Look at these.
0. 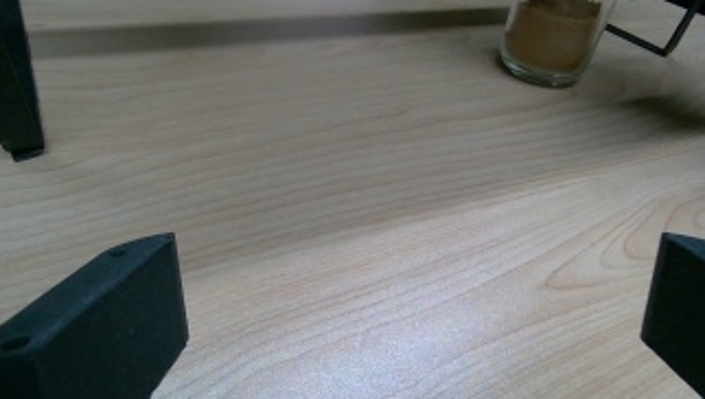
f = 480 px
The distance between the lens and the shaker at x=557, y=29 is 0.233 m.
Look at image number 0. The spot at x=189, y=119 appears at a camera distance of 0.184 m.
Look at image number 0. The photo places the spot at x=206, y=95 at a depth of 0.201 m.
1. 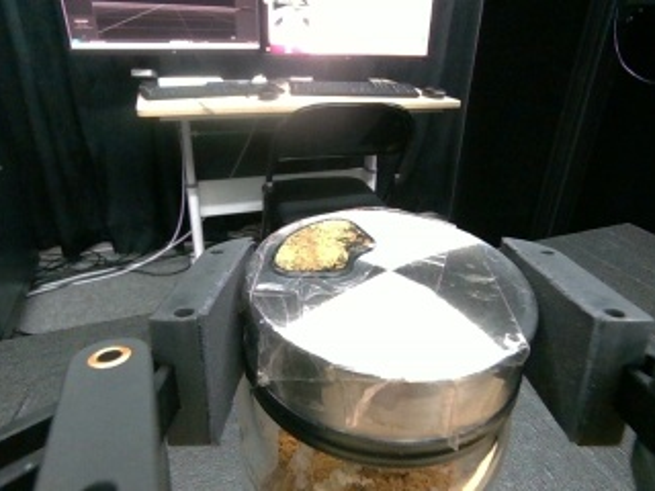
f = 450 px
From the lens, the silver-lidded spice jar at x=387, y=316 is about 0.074 m away.
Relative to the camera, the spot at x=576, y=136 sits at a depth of 1.190 m.
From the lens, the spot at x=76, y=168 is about 1.880 m away.
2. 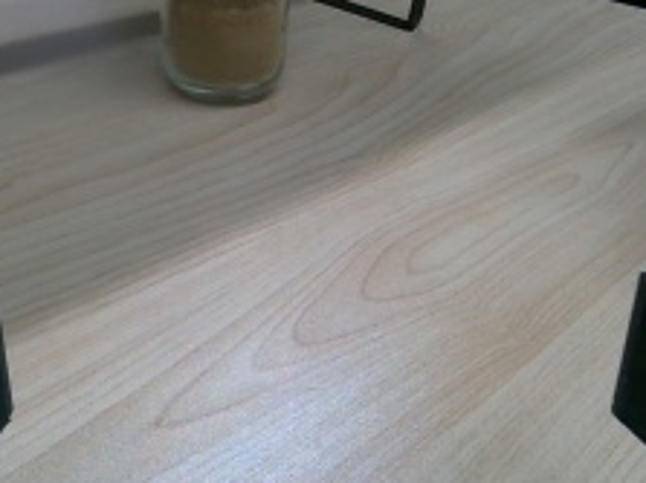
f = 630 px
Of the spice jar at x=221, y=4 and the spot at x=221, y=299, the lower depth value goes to the spot at x=221, y=299.
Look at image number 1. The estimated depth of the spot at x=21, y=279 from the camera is 1.689 m.
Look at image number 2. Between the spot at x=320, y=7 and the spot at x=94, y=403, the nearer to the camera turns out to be the spot at x=94, y=403.
